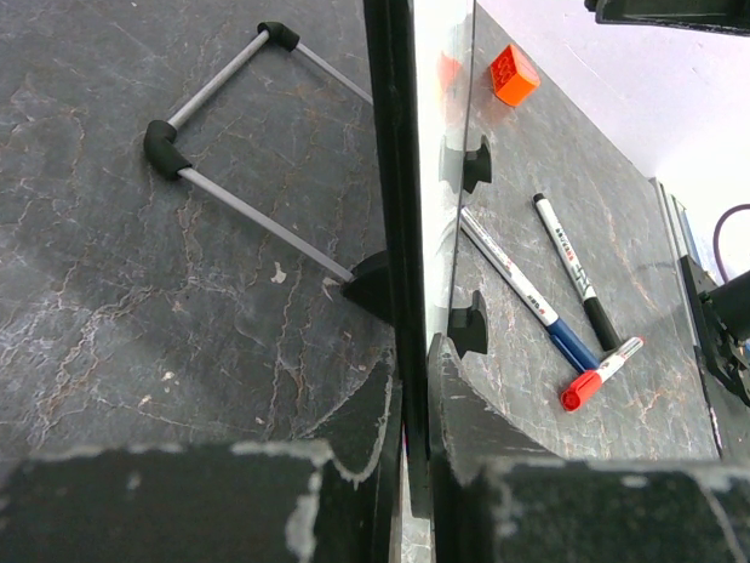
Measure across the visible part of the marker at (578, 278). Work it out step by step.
Real span ~ 13.9 cm
Endpoints: (536, 193), (614, 348)
Apparent span = sqrt((614 - 536)**2 + (348 - 193)**2) = 174 px
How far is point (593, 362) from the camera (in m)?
0.336
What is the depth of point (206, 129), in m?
0.236
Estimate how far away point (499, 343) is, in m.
0.295
